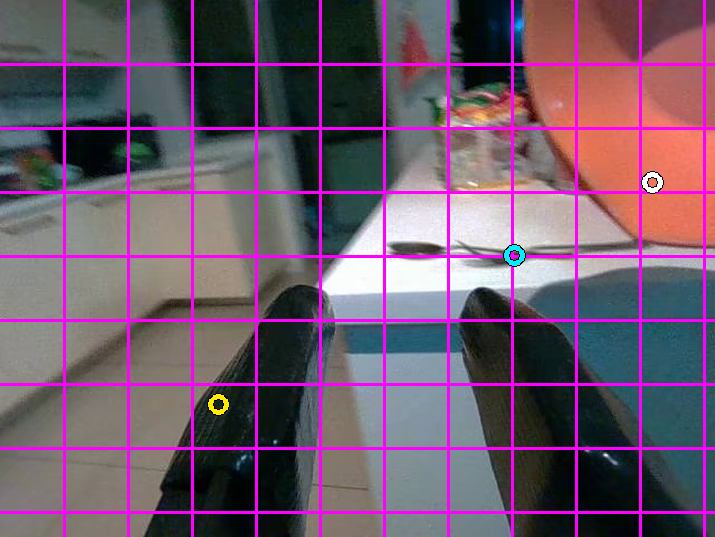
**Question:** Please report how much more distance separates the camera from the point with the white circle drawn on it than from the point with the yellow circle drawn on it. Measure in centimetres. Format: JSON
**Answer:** {"answer_cm": 19}

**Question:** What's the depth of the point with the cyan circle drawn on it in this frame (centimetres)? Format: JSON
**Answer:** {"answer_cm": 43}

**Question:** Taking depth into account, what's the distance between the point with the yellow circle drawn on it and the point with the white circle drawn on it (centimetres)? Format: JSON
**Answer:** {"answer_cm": 28}

